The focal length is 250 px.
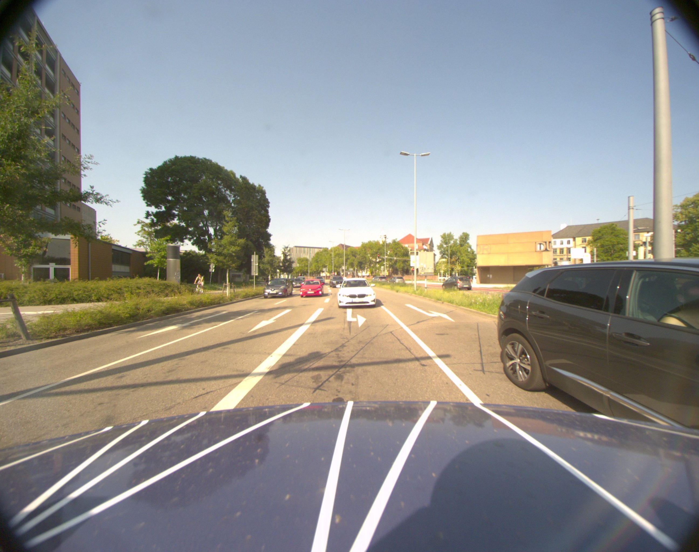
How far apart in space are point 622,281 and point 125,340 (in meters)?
10.6

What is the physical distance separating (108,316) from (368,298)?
32.4ft

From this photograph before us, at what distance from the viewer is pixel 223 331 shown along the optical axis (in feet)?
26.2

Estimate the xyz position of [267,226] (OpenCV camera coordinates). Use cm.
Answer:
(-1287, -805, 3798)

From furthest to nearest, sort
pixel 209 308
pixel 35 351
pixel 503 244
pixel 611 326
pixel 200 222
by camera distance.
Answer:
pixel 503 244 → pixel 200 222 → pixel 209 308 → pixel 35 351 → pixel 611 326

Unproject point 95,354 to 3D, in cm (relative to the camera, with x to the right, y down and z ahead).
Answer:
(-613, 181, 589)

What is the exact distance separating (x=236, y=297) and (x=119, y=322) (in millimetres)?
9369

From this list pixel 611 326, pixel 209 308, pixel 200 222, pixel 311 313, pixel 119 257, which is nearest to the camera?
pixel 611 326

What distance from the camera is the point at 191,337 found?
24.1 feet

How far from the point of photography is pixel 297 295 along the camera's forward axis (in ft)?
74.4

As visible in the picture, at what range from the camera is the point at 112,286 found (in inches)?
626

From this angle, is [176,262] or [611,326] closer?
[611,326]

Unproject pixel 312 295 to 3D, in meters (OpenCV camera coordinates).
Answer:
(-3.00, 1.29, 19.32)

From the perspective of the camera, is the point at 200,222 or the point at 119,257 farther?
the point at 200,222

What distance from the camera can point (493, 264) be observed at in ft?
120

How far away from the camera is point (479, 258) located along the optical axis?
37.5 meters

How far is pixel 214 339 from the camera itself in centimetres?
703

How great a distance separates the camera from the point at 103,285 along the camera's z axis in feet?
50.9

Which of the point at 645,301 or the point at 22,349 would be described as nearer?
the point at 645,301

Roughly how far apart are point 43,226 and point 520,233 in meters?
43.5

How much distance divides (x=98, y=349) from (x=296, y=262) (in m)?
35.6

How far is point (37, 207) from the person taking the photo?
627 centimetres

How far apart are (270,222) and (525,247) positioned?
124 ft
